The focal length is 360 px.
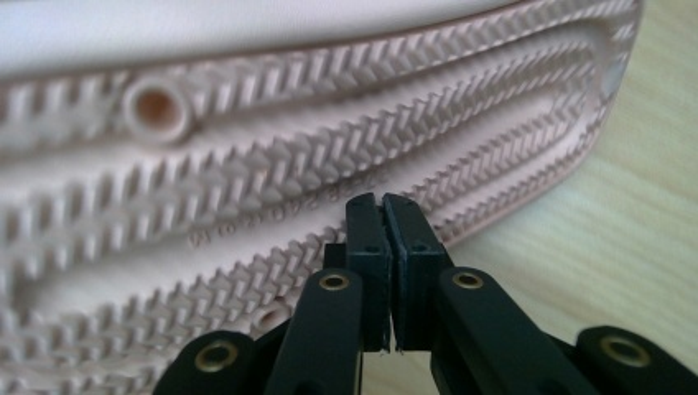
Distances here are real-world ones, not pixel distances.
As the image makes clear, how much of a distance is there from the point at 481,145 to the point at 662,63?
0.425 feet

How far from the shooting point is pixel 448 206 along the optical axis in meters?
0.133

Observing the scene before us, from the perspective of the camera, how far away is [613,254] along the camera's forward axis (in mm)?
157

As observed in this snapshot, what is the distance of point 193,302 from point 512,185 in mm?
122

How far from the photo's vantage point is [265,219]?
0.325ft

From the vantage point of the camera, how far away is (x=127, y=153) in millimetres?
81

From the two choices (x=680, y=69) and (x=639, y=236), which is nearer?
(x=639, y=236)

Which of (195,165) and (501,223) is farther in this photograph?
(501,223)

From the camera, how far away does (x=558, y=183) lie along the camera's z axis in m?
0.166

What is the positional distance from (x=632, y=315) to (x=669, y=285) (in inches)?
0.85

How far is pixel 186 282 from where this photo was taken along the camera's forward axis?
0.302ft

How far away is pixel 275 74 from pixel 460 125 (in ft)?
0.235

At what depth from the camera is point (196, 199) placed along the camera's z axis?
0.086m

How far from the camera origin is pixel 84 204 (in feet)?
0.261

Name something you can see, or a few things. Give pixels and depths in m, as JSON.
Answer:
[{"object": "pink slipper", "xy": [272, 157], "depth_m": 0.090}]

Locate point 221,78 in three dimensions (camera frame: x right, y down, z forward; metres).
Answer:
(-0.029, -0.027, 0.082)

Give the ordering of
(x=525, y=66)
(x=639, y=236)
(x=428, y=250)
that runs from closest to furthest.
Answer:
(x=428, y=250) < (x=525, y=66) < (x=639, y=236)

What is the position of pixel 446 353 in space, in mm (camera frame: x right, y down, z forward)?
(20, 31, 71)
